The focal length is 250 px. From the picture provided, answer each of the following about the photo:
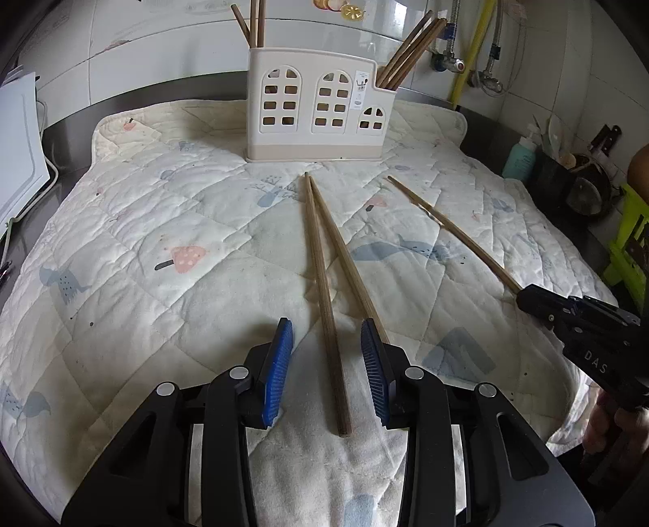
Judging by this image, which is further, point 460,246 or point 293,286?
point 460,246

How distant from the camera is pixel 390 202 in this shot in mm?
244

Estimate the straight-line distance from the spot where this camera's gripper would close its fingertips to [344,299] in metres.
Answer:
0.024

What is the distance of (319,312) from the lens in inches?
5.53

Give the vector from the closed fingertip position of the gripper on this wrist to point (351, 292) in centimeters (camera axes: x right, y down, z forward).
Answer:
(1.5, -1.6, 2.0)

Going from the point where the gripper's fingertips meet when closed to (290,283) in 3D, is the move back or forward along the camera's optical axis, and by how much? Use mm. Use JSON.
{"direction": "forward", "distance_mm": 22}

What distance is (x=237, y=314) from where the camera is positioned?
13.1cm

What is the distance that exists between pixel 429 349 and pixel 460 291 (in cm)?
6.1

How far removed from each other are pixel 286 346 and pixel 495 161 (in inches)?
28.62

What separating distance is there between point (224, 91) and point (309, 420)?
0.459 m

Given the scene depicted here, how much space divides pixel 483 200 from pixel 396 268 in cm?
23.5

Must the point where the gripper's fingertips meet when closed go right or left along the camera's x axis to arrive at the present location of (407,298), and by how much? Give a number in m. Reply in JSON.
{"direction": "right", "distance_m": 0.052}

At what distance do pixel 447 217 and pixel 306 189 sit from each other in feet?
0.494

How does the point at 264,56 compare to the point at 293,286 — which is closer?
the point at 293,286

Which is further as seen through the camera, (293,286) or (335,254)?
(335,254)

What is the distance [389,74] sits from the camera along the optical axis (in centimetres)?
24.5

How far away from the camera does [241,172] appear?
25.5 centimetres

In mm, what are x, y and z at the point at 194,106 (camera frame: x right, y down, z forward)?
(-221, -260, 315)

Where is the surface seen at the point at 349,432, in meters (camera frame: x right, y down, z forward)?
(0.010, 0.076, 0.092)

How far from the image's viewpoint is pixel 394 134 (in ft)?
1.471

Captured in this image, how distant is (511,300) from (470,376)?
0.092 m

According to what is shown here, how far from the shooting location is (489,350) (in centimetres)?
12.9

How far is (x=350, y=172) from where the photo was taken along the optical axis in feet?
0.940

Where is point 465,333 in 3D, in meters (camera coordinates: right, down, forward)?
(0.088, 0.046, 0.139)

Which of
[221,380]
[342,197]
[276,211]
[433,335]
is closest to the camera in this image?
[221,380]

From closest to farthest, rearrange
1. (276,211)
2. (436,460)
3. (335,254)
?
(436,460) → (335,254) → (276,211)

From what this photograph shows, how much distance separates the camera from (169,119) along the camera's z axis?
310mm
